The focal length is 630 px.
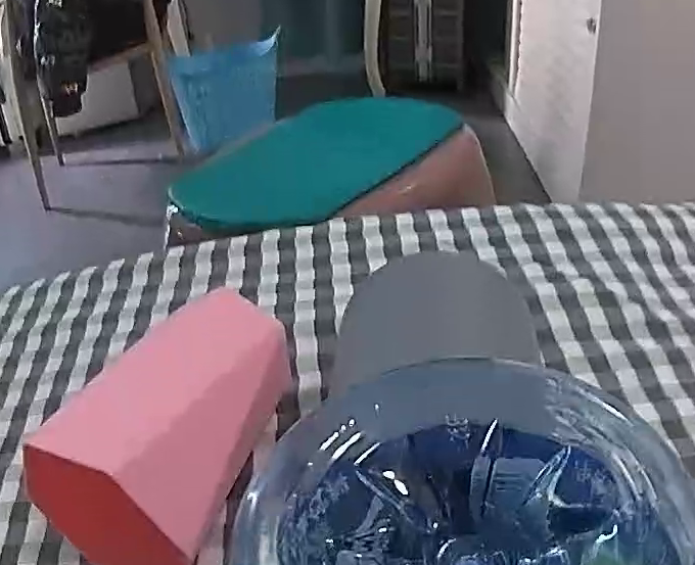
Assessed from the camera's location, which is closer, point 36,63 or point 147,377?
point 147,377

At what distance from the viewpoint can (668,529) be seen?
7.0 cm

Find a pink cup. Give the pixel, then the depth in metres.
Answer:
[165, 439], 0.172 metres

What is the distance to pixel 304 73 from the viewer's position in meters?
2.552

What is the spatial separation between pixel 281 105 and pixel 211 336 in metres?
2.153

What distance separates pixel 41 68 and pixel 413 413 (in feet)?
5.613

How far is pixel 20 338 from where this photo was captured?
1.043 feet

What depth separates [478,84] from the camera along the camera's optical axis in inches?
89.59

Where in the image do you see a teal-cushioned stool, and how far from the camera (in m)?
(328, 163), 0.568 m

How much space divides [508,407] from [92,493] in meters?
0.130

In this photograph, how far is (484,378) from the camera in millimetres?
91

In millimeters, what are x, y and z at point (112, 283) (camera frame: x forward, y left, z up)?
(350, 137, 4)

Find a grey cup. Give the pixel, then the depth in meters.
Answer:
[441, 318], 0.183 meters

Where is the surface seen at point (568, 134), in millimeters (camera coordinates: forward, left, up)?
(1247, -448, 327)

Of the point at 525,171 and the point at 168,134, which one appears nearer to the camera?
the point at 525,171

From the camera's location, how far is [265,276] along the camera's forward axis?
1.097ft

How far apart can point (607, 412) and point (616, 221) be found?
29.1 cm

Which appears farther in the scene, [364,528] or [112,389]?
[112,389]

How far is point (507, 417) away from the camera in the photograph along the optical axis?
8.5cm

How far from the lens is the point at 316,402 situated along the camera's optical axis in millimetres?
252
